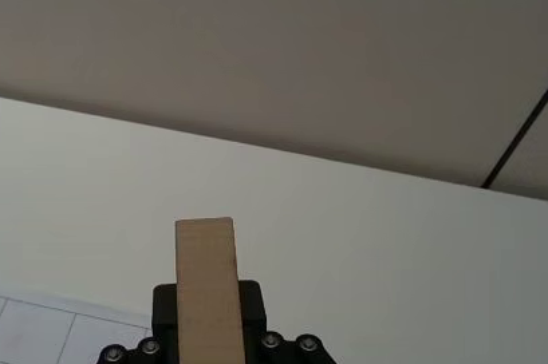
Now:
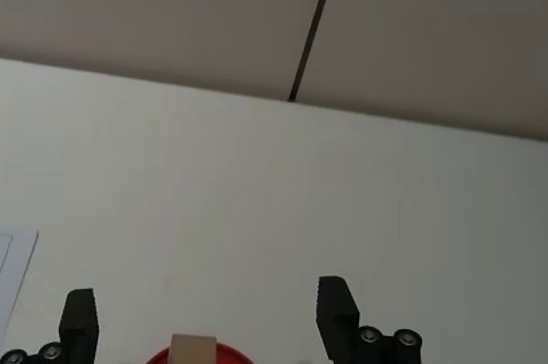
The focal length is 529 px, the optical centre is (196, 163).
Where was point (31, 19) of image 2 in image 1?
[205, 93]
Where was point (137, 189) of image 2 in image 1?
[323, 288]
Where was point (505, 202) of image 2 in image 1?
out of view
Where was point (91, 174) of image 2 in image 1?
[275, 269]
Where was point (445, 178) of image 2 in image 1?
out of view
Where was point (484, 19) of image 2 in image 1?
out of view
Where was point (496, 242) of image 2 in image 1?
out of view
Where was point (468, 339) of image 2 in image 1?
out of view
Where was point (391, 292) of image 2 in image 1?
out of view
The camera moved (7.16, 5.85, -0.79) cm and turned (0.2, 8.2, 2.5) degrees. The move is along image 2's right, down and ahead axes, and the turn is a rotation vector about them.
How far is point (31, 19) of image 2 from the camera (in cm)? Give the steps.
Match in image 1: (205, 93)
Lens distortion: small
Corrected for the turn = (205, 93) rotated by (-0.2, -8.2, -2.5) degrees = (126, 96)
Shift in x = 126 − 31 = 95 px
Pixels from centre = 126 − 196 = -70 px
Depth = (focal length × move right − pixels from centre × move ahead) ÷ shift = (529 × 7.16 − (-70) × (-0.79)) ÷ 95 = (3787.64 − 55.3) ÷ 95 = 3732.34 ÷ 95 = 39.3 cm
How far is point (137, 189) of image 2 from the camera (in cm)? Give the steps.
Match in image 1: (323, 288)
Lens distortion: small
Corrected for the turn = (323, 288) rotated by (-0.2, -8.2, -2.5) degrees = (250, 283)
Shift in x = 250 − 137 = 113 px
Pixels from centre = 250 − 196 = 54 px
Depth = (focal length × move right − pixels from centre × move ahead) ÷ shift = (529 × 7.16 − 54 × (-0.79)) ÷ 113 = (3787.64 − (-42.66)) ÷ 113 = 3830.3 ÷ 113 = 33.9 cm
